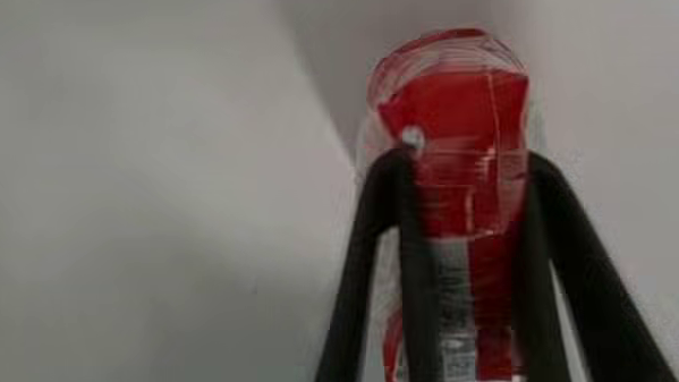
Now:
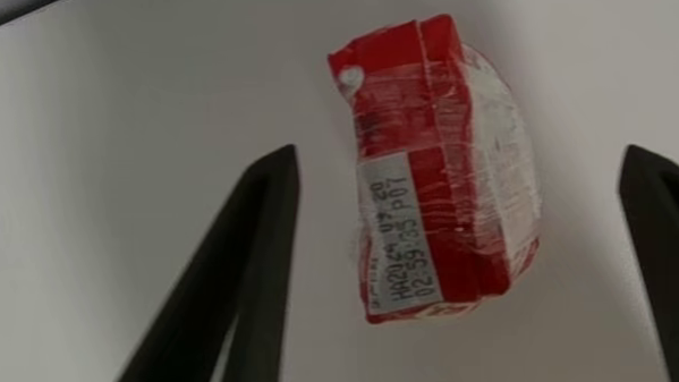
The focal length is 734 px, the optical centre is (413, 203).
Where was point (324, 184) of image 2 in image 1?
out of view
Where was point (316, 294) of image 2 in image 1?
out of view
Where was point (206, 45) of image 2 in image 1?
out of view
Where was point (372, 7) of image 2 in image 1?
out of view
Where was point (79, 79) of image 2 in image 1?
out of view
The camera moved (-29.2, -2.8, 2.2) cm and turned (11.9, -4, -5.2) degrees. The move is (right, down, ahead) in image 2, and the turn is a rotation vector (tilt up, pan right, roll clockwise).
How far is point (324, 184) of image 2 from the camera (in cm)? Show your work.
Match in image 1: out of view, so can't triangulate
Depth by eye ~ 21.5 cm
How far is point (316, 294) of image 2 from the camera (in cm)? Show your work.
Match in image 1: out of view, so can't triangulate
Depth by eye ~ 21.5 cm
